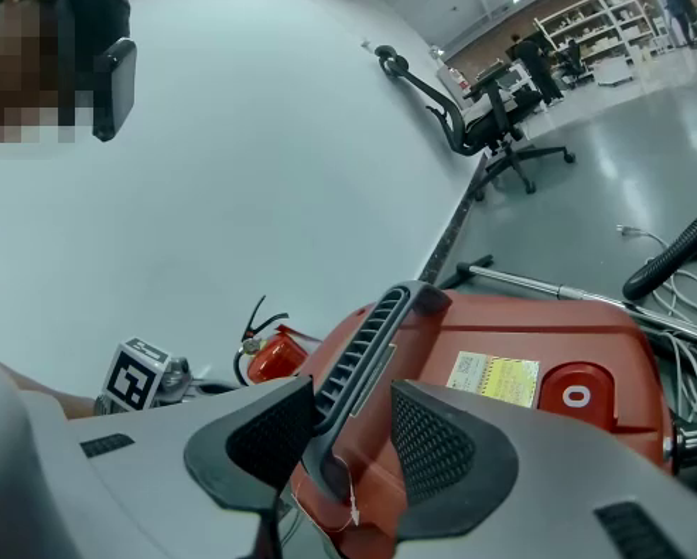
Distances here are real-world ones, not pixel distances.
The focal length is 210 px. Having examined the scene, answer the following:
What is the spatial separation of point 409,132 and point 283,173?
0.832 m

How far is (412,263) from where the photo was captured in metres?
0.861

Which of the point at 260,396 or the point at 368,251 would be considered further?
the point at 368,251

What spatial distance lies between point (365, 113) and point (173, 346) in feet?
3.724

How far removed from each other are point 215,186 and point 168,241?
0.623ft

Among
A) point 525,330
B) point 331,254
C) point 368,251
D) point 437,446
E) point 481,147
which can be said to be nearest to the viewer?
point 437,446

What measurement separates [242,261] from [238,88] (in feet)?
2.017

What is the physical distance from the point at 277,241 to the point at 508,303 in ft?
1.830

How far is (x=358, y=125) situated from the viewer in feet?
2.632

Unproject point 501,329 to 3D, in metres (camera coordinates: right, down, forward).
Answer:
(0.088, 0.029, 0.106)

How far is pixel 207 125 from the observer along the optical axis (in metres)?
0.477

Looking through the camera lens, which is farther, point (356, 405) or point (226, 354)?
point (226, 354)

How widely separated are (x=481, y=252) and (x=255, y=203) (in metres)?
0.900

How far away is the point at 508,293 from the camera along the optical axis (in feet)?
1.914

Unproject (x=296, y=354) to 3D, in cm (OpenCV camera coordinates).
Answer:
(-11.2, 16.1, 43.7)

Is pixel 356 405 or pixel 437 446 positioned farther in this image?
pixel 356 405

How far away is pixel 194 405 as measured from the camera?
0.070 m

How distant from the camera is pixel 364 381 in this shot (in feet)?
0.320

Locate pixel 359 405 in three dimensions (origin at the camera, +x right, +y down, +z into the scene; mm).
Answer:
(8, 84, 130)

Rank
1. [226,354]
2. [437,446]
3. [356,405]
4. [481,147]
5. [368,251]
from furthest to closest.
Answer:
[481,147]
[368,251]
[226,354]
[356,405]
[437,446]

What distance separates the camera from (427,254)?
36.36 inches

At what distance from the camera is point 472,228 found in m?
1.038

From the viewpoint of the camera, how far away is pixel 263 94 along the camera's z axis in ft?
1.903
